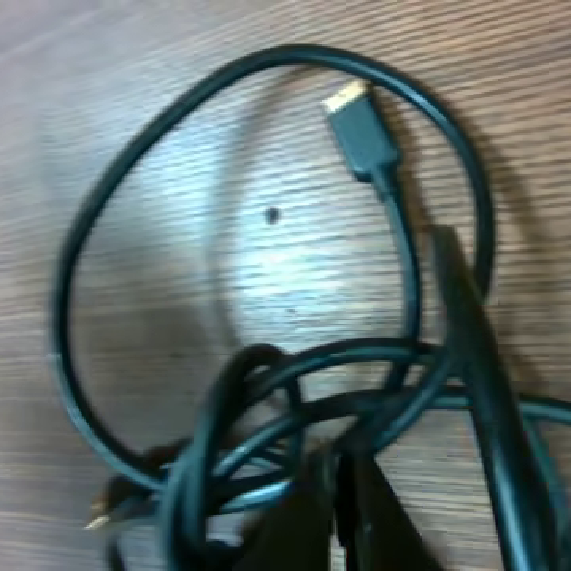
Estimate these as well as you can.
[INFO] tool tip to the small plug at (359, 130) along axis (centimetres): 7
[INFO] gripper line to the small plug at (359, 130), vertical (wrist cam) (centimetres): up: 5
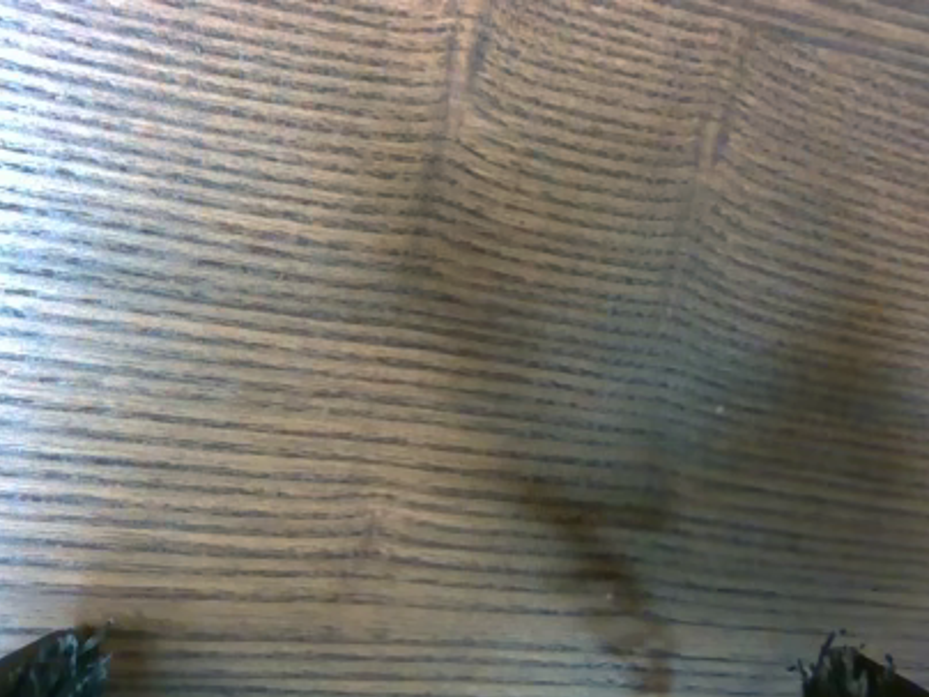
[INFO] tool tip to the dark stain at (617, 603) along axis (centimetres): 2
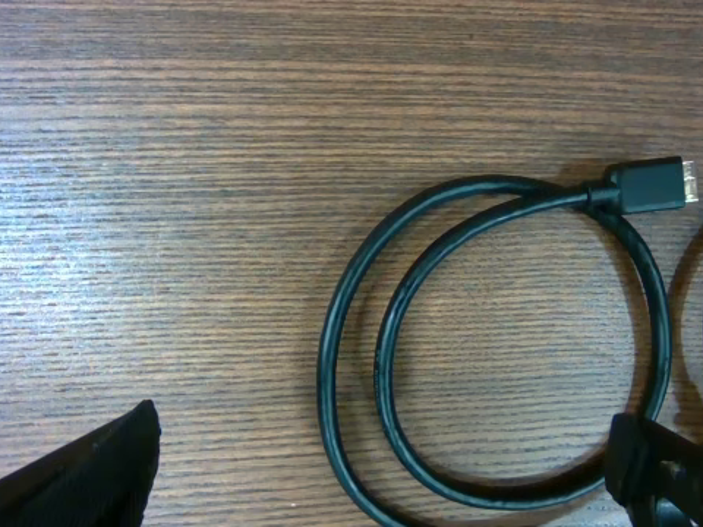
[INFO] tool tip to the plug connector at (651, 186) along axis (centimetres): 6
